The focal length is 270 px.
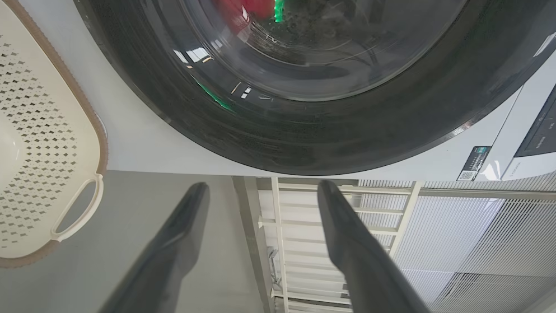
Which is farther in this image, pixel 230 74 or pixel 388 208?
pixel 388 208

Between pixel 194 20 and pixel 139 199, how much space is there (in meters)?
0.597

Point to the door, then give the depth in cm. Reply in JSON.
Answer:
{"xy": [156, 90], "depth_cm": 33.1}

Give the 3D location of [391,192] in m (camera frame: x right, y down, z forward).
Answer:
(0.697, 0.227, 1.709)

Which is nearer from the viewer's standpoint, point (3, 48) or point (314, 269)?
point (3, 48)

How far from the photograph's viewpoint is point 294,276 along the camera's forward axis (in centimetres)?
250.7

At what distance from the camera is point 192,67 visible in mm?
332

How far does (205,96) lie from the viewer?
0.346m

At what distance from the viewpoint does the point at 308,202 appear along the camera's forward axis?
1.914 metres

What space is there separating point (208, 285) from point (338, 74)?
4.072 feet

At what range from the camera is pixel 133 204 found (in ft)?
2.403

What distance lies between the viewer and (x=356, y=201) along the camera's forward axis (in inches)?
70.10

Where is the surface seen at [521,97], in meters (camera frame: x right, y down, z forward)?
(0.301, -0.073, 0.346)

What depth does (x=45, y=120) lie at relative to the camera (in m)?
0.409

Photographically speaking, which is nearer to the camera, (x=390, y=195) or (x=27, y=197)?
(x=27, y=197)

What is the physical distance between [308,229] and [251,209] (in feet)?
1.594

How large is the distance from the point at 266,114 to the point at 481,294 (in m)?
3.034

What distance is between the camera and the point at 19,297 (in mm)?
417
